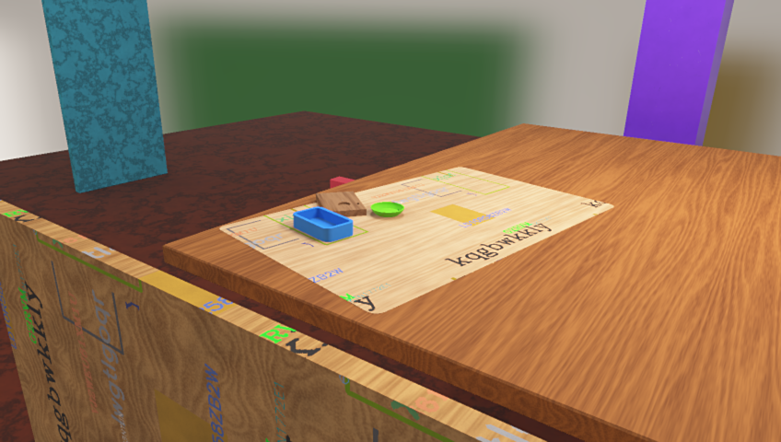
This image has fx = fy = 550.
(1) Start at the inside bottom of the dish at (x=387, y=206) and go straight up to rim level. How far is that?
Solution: about 9 millimetres
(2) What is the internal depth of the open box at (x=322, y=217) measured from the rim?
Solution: about 17 millimetres
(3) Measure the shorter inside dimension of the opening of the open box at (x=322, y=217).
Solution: about 46 millimetres
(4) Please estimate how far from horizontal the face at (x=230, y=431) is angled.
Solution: about 90°
